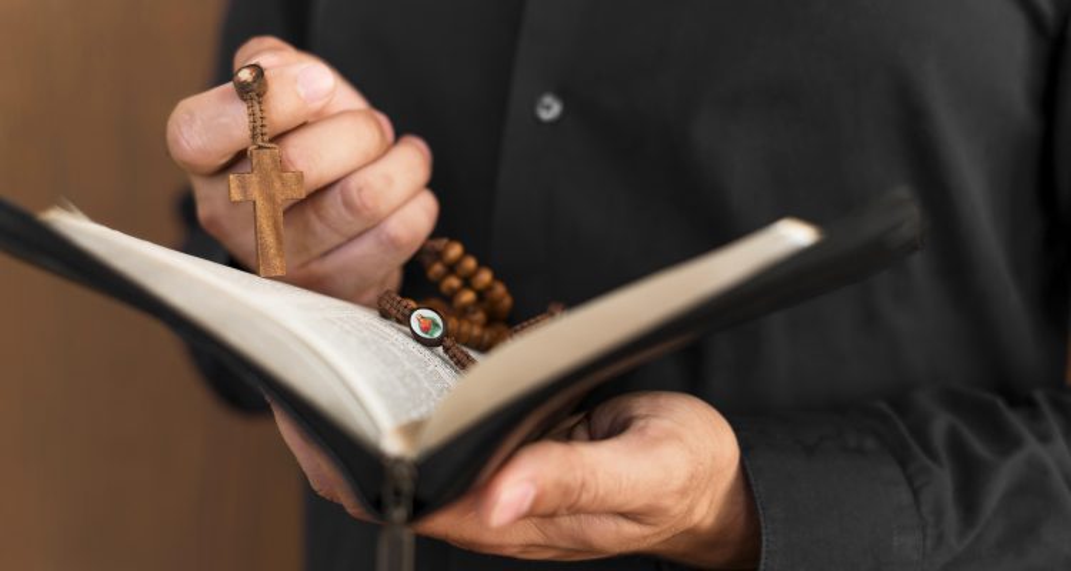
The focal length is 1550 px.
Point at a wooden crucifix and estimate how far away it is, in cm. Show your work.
Position in the image: (263, 177)
Edges: (252, 66), (274, 274)
Size in the image = sqrt((274 - 252)**2 + (274 - 66)**2) = 209 px
True size ~ 6.8 cm
Distance = focal length * true size / size in the image = 1550 * 6.8 / 209 = 50.4 cm
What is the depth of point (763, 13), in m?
0.58
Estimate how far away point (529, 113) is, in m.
0.60
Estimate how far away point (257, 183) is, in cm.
50.2
